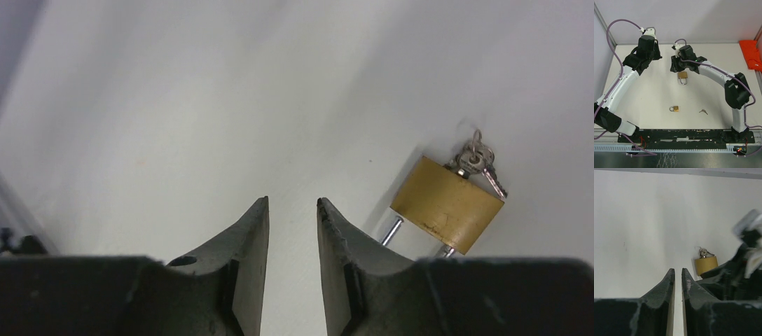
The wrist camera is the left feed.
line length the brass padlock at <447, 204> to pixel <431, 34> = 5.5 inches
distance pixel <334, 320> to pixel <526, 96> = 9.3 inches
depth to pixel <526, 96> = 8.9 inches
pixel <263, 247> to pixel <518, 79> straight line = 9.2 inches
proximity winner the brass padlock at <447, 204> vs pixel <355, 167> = the brass padlock at <447, 204>
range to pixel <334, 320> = 3.5 inches
